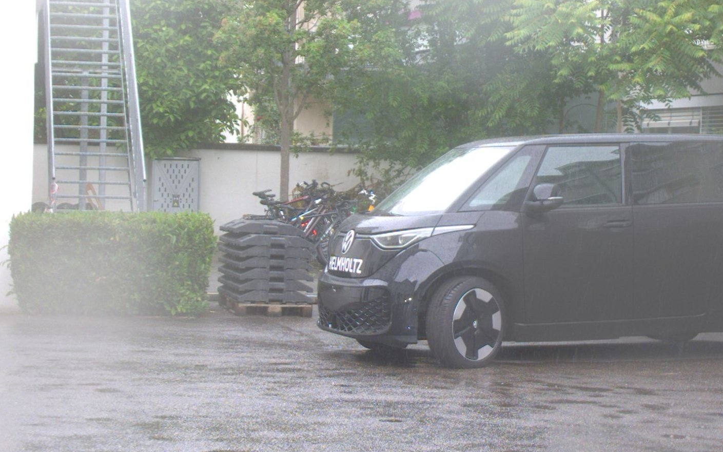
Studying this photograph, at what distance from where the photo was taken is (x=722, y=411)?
11.4m

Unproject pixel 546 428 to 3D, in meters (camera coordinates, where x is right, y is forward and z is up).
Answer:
(1.10, 10.44, -1.19)

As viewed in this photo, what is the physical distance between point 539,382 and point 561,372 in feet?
1.79

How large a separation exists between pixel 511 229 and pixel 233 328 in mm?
3310

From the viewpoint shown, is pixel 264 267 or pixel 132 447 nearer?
pixel 132 447

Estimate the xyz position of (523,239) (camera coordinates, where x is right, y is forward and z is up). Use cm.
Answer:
(128, 1396, -11)

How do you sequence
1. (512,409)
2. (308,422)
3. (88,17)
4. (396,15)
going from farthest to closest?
1. (88,17)
2. (396,15)
3. (512,409)
4. (308,422)

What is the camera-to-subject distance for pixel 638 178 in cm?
1445

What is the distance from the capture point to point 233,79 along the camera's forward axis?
99.3ft

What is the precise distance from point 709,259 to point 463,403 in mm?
3911

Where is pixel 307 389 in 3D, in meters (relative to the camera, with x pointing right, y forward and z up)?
(-0.36, 11.87, -1.10)

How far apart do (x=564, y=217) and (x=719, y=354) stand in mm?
2052

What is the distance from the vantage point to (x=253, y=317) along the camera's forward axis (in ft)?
58.6

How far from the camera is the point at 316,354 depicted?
14191mm

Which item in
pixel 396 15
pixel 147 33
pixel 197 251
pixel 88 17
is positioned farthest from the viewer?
pixel 88 17

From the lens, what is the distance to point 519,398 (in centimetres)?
1177

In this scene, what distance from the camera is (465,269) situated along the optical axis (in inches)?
558

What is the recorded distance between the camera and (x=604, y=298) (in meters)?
14.1

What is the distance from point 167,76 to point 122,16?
6.56 feet

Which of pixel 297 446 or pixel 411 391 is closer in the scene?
pixel 297 446

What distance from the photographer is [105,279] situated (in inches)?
681

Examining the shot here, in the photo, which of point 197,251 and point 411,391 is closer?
point 411,391

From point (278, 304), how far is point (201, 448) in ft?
30.5
